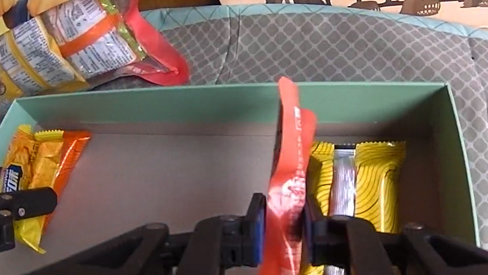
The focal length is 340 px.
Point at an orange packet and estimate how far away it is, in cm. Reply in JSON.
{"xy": [280, 266], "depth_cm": 12.0}
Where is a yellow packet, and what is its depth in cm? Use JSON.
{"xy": [378, 162], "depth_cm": 20.5}
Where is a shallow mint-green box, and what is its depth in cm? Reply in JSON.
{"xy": [177, 158], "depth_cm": 25.2}
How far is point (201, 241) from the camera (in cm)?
7.8
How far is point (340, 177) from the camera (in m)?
0.20
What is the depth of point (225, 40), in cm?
32.1
